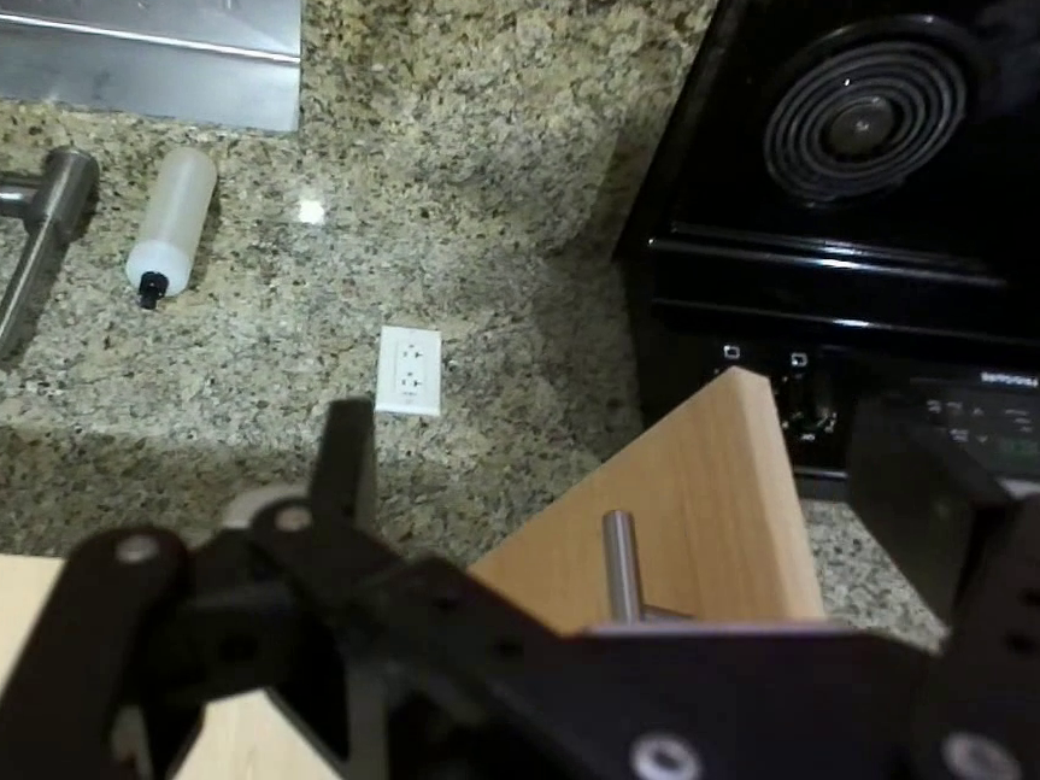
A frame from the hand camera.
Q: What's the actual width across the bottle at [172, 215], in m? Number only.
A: 0.06
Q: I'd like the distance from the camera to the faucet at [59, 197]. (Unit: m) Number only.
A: 1.01
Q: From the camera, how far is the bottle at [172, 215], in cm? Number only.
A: 96
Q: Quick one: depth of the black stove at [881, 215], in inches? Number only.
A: 38
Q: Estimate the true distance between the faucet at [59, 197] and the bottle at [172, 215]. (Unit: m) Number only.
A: 0.15
